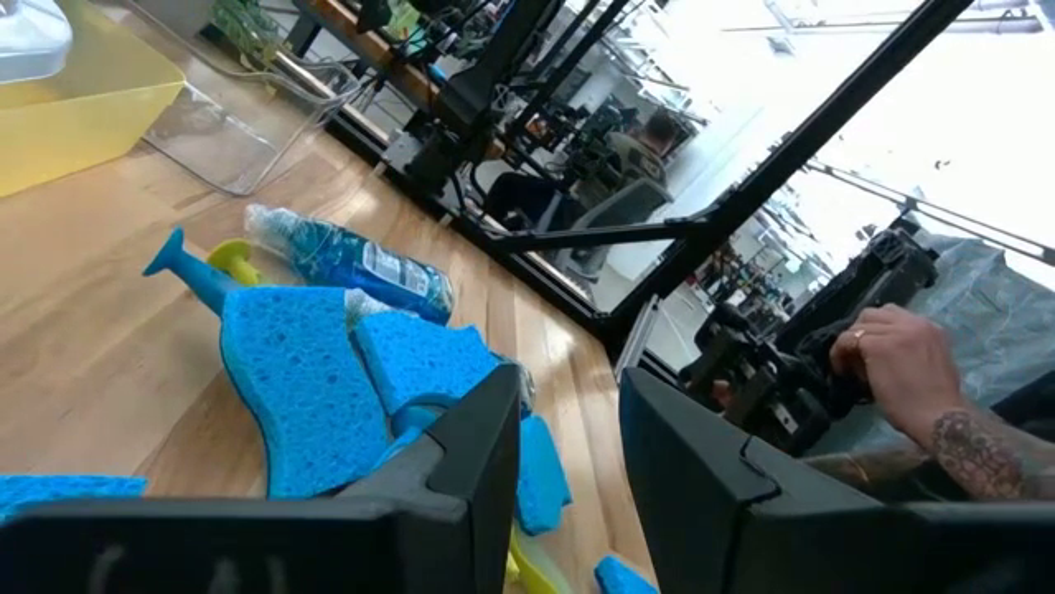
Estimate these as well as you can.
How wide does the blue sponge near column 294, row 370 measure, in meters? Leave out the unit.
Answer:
0.062
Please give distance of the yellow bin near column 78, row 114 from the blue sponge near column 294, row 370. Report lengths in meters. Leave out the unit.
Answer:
0.201
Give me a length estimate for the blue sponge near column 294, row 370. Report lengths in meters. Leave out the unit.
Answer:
0.103
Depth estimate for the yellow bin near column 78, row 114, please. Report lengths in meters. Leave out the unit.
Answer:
0.298
